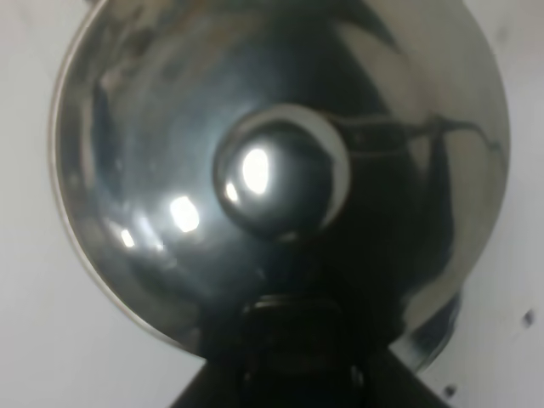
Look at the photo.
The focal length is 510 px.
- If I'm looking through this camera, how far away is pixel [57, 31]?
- ~9.1 in.
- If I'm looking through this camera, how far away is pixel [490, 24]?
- ~11.9 in.
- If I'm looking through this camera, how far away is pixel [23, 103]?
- ~9.1 in.
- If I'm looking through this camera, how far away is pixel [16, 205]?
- ~9.3 in.
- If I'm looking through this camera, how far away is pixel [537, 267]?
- ~13.1 in.
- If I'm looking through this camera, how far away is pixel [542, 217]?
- ~13.0 in.
